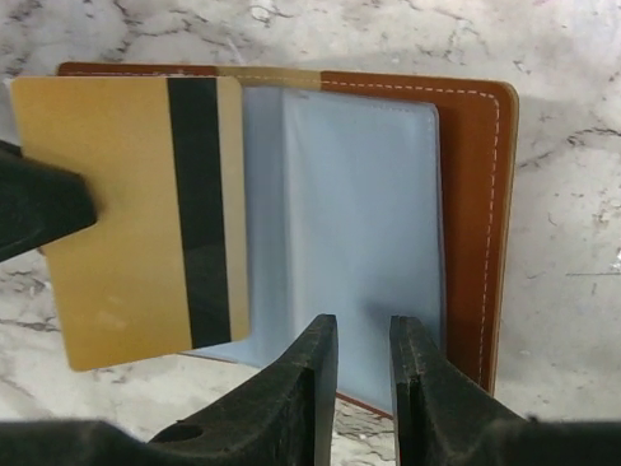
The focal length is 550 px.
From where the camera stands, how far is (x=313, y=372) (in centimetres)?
10.1

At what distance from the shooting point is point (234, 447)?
0.066 m

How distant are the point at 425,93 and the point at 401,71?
0.011 m

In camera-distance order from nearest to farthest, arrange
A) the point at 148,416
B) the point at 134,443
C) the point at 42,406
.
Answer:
the point at 134,443 < the point at 148,416 < the point at 42,406

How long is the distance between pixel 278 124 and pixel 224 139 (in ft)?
0.057

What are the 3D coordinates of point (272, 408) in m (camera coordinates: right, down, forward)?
(-0.005, 0.027, 0.084)

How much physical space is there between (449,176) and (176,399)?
0.486 ft

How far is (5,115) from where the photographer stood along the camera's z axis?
218 millimetres

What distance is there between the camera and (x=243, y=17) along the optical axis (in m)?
0.172

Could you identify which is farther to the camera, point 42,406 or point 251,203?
point 42,406

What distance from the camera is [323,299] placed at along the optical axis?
0.173m

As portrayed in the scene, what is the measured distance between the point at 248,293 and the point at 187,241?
0.027m

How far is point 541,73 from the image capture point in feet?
0.474

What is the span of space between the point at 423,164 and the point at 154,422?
0.548ft

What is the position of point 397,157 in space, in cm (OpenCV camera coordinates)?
(2.4, -2.0, 14.7)

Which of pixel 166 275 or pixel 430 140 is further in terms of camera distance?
pixel 166 275

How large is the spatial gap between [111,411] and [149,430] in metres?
0.019

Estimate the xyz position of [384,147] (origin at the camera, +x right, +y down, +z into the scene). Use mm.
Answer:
(20, -23, 148)

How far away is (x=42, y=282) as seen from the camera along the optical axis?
0.781 ft

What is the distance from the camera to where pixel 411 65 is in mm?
157

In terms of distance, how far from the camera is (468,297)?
0.507 ft

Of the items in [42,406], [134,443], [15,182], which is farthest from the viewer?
[42,406]
